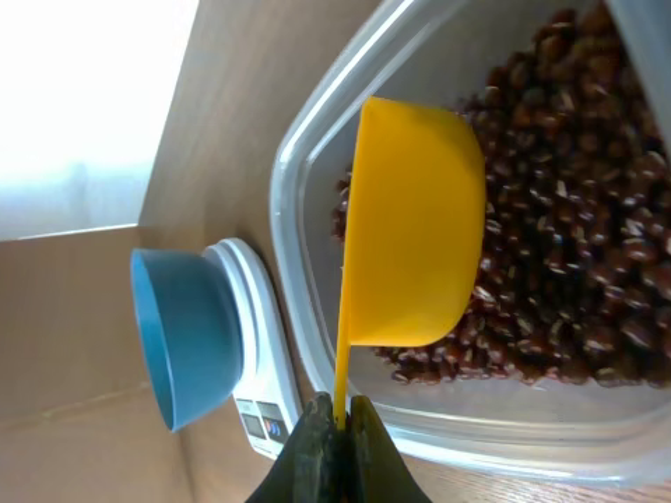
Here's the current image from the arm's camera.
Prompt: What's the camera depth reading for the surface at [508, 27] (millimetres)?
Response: 111

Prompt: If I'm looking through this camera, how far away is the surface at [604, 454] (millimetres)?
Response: 84

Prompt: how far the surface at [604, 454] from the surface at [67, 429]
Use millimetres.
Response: 1211

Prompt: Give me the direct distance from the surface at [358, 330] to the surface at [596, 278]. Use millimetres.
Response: 62

